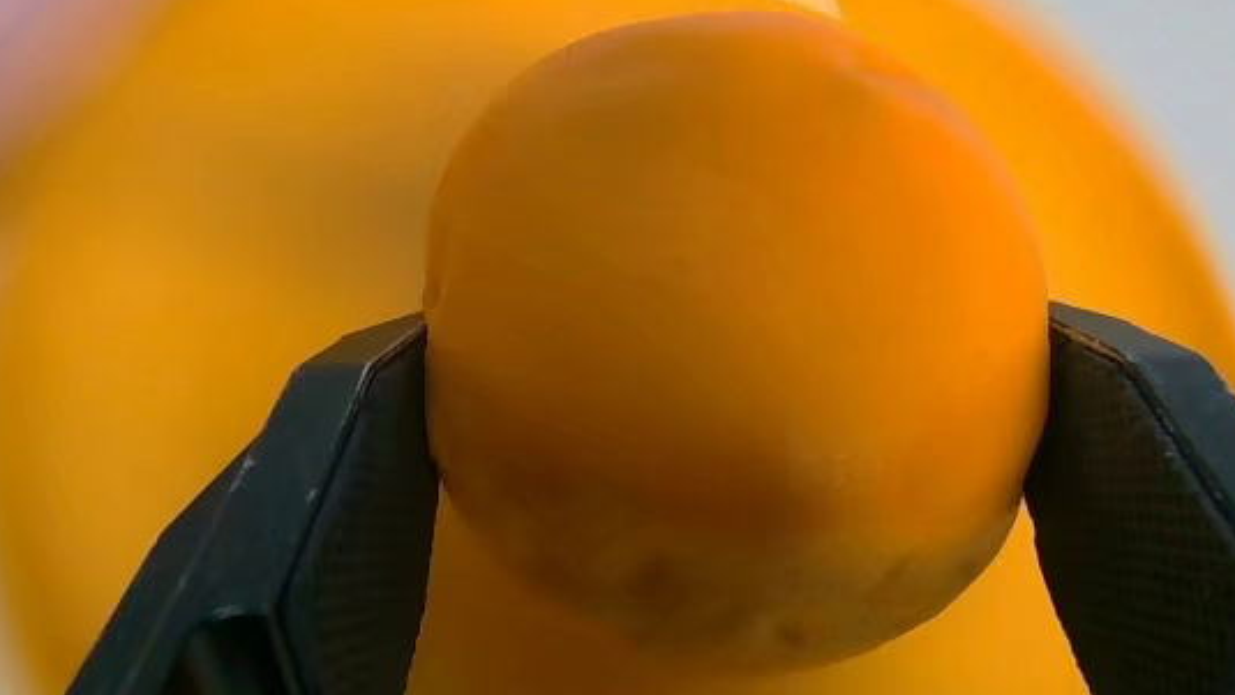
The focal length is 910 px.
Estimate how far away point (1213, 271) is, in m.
0.168
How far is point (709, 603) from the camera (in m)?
0.074
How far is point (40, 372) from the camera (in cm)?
12.3
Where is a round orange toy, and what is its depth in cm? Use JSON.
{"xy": [737, 303], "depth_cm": 7.2}
